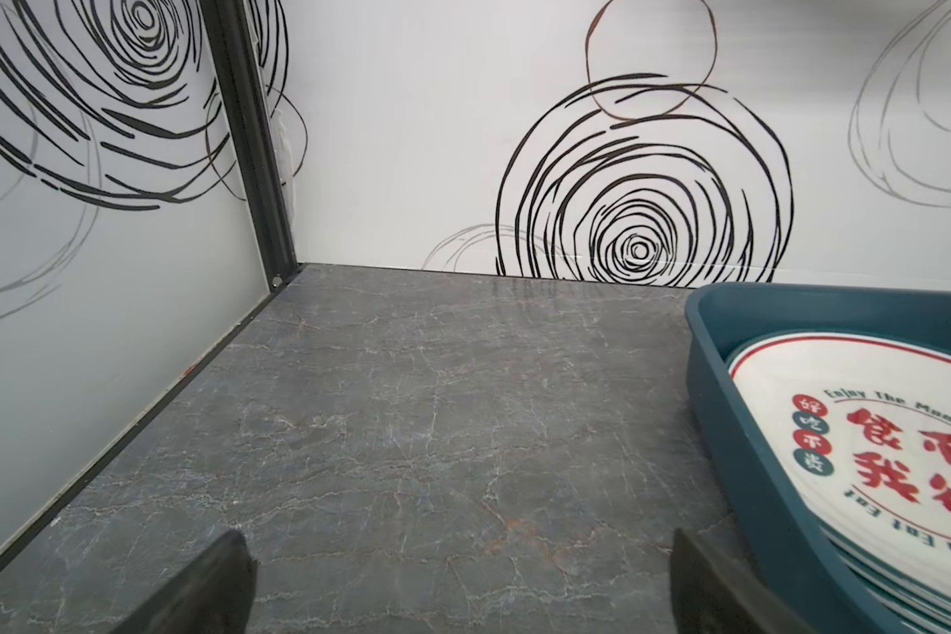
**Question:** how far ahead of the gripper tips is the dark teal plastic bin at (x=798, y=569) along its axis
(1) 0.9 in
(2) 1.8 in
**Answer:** 2

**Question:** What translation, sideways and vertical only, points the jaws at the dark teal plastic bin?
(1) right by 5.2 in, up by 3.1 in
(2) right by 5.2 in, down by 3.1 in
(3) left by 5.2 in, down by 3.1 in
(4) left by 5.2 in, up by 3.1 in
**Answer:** 2

